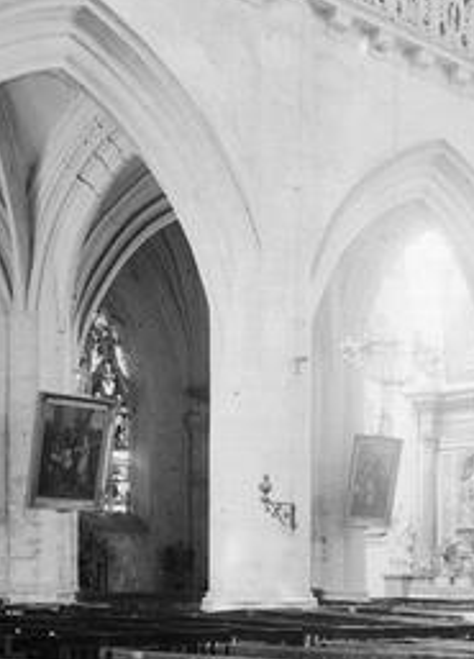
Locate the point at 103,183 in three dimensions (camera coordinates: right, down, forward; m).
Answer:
(-1.36, -1.49, 16.64)

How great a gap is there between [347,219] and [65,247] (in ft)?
10.9

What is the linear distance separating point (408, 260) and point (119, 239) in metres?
7.53

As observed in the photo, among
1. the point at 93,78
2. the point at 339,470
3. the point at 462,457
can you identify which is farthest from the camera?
the point at 462,457

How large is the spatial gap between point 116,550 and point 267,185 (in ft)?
27.4

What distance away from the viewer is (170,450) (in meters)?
21.5

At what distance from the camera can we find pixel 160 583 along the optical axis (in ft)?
69.5

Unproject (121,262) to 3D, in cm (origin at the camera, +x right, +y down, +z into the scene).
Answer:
(-133, -77, 1890)

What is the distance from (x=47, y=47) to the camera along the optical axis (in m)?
12.5

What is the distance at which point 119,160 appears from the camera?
1648 centimetres

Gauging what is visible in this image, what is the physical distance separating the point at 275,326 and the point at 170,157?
169 cm

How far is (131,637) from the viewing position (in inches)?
343

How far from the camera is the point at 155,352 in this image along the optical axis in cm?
2152

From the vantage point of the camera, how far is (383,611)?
1298cm

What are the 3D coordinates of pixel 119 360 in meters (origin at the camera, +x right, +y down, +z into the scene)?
(-1.51, 0.39, 21.26)

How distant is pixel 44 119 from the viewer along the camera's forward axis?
16.3 meters

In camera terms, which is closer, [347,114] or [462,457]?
[347,114]

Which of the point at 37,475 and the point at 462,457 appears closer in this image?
the point at 37,475

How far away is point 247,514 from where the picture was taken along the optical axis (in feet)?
44.8

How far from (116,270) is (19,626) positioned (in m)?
9.58

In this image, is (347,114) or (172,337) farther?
(172,337)

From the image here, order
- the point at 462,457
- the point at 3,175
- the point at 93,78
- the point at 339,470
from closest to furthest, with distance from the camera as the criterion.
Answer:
the point at 93,78 < the point at 3,175 < the point at 339,470 < the point at 462,457

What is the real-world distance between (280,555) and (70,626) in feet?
14.1
